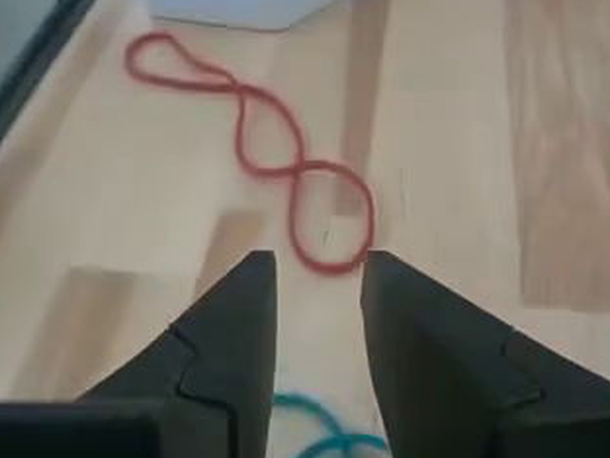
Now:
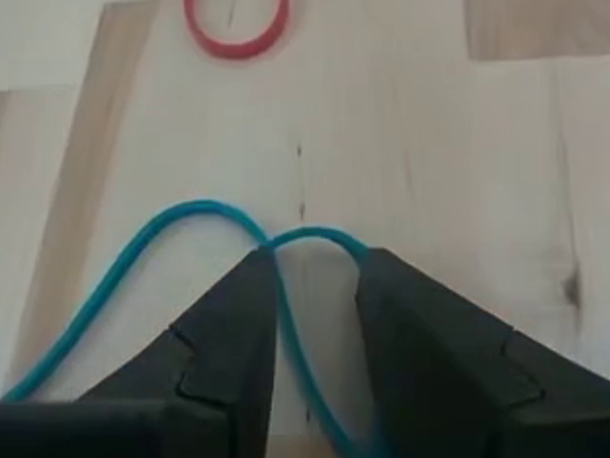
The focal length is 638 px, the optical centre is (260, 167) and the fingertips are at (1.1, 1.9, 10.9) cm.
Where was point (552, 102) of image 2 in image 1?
[590, 351]
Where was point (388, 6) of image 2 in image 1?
[456, 247]
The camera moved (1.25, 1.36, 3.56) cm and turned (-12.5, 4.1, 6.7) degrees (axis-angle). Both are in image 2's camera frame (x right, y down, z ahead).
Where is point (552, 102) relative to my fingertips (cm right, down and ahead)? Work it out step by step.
Same point in image 1: (590, 351)
Lens distortion: small
Without the rotation = (590, 351) rotated by (12.5, -4.1, -6.7) degrees = (535, 170)
Disparity in y = 170 − 102 = 68 px
Pixels from centre = 170 − 167 = 3 px
Depth = (focal length × move down − pixels from centre × move ahead) / disparity = (638 × 1.36 − 3 × 3.56) / 68 = (867.68 − 10.68) / 68 = 857 / 68 = 12.6 cm
Right of the camera = (x − centre x) × depth / focal length = (552 − 260) × 12.6 / 638 = 5.8 cm
Down from the camera = (y − centre y) × depth / focal length = (102 − 167) × 12.6 / 638 = -1.3 cm
Offset = (right, down, depth) − fingertips = (5.8, -1.3, 12.6) − (1.1, 1.9, 10.9) = (4.7, -3.2, 1.7) cm
Would the fingertips close on that exact spot? no
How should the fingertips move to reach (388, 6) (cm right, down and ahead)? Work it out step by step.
Same point in image 1: (456, 247)
Lens distortion: small
Without the rotation = (456, 247) rotated by (12.5, -4.1, -6.7) degrees = (407, 87)
Disparity in y = 87 − 6 = 81 px
Pixels from centre = 87 − 167 = -80 px
Depth = (focal length × move down − pixels from centre × move ahead) / disparity = (638 × 1.36 − (-80) × 3.56) / 81 = (867.68 − (-284.8)) / 81 = 1152.48 / 81 = 14.2 cm
Right of the camera = (x − centre x) × depth / focal length = (388 − 260) × 14.2 / 638 = 2.8 cm
Down from the camera = (y − centre y) × depth / focal length = (6 − 167) × 14.2 / 638 = -3.6 cm
Offset = (right, down, depth) − fingertips = (2.8, -3.6, 14.2) − (1.1, 1.9, 10.9) = (1.7, -5.5, 3.3) cm
Would the fingertips close on that exact spot? no
